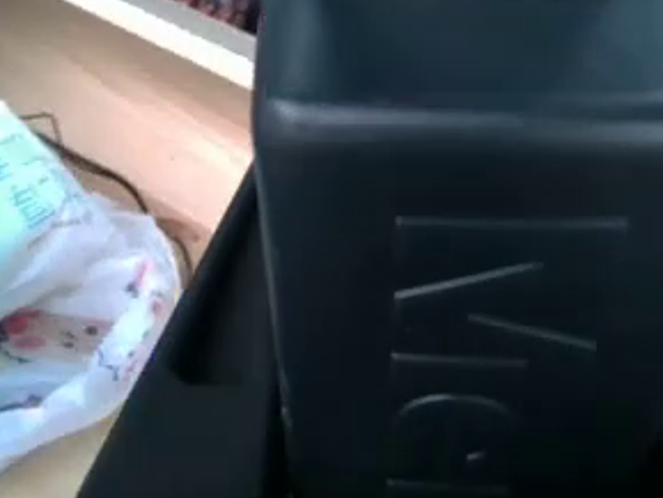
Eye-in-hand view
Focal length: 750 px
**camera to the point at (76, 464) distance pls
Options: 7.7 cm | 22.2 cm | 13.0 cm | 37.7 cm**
37.7 cm

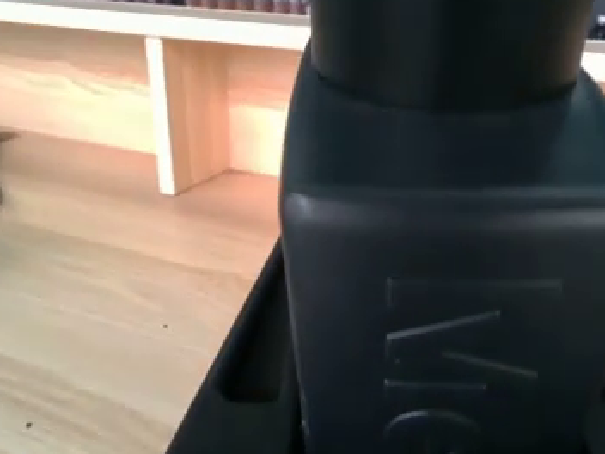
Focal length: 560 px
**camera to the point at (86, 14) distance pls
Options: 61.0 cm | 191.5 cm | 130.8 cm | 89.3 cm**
61.0 cm

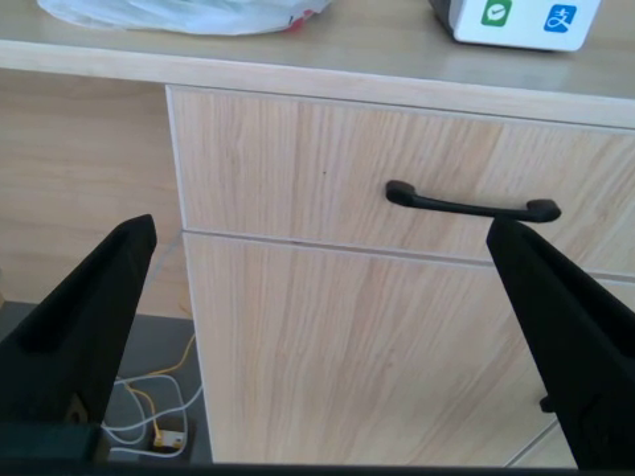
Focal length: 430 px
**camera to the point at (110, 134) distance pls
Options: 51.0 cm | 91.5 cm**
91.5 cm

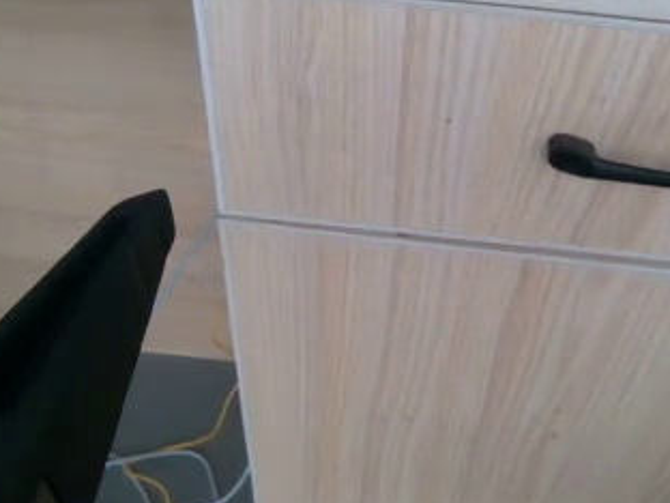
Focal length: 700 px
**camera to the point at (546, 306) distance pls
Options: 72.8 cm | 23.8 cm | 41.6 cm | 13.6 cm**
41.6 cm

